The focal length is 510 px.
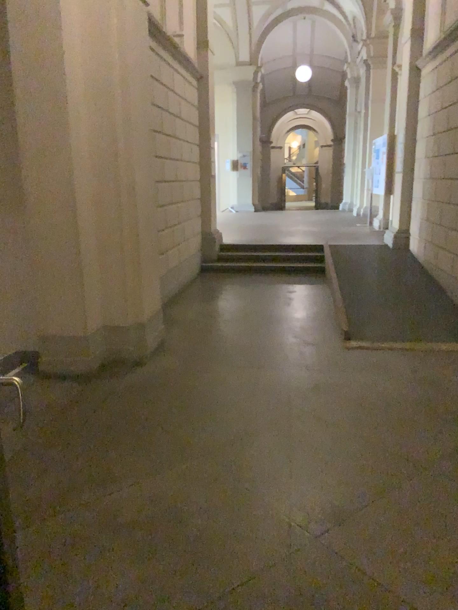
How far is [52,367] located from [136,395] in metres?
0.78

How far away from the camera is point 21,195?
403cm

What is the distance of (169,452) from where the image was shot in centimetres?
284

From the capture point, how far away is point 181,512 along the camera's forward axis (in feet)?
7.62

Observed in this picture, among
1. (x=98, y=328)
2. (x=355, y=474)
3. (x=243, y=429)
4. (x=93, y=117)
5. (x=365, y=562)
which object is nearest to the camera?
(x=365, y=562)

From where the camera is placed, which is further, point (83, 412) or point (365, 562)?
point (83, 412)

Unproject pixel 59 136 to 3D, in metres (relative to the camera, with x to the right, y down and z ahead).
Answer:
(-1.16, -1.13, 3.53)

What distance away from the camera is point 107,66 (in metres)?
3.74

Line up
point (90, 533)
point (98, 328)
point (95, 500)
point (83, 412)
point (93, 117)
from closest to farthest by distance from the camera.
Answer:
1. point (90, 533)
2. point (95, 500)
3. point (83, 412)
4. point (93, 117)
5. point (98, 328)

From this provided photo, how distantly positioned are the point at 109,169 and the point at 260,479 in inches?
101

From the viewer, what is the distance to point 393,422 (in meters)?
3.19

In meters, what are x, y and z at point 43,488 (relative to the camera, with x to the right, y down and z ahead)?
(-0.91, 0.93, 2.50)

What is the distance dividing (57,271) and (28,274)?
1.73 feet

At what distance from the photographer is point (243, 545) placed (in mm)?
2111

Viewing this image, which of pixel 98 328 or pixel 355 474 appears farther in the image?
pixel 98 328

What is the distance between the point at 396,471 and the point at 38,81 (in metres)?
3.35

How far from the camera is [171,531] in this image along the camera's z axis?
220 centimetres

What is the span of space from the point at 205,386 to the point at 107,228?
4.74 feet

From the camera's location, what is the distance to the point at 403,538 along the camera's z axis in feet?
7.07

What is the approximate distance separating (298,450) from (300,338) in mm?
2076

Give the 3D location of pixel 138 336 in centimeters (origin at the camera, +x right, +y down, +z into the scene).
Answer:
(-74, 31, 423)

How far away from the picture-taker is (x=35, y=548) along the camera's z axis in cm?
208
